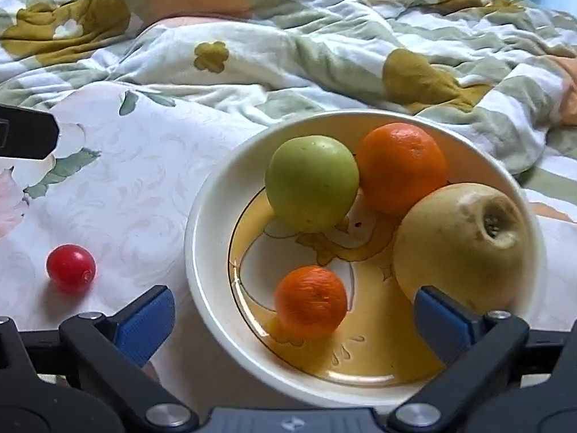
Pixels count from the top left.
> If a scanner bar swept this photo starting at its right side, which would it pass over sooner, the yellow pear or the green apple?
the yellow pear
> In a copy of this image mirrored left-to-right, is the yellow pear to the left or right of the green apple?
left
> Would the floral cloth at (137, 183) appear on the left or right if this photo were shown unmirrored?
left
